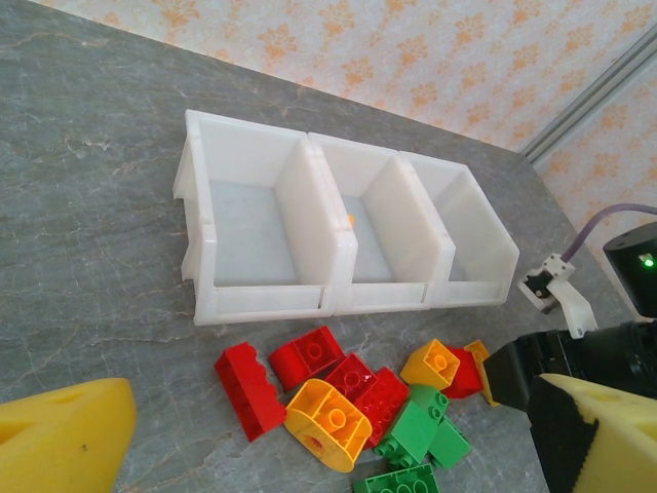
Q1. Please tell me how long the red lego at pixel (252, 394) is. (in cm) Digits only.
A1. 6

Q2. Give me the depth of the red lego at pixel (252, 394). (in cm) Digits only.
A2. 28

Q3. Give me the depth of the green brick at pixel (450, 446). (in cm) Digits only.
A3. 34

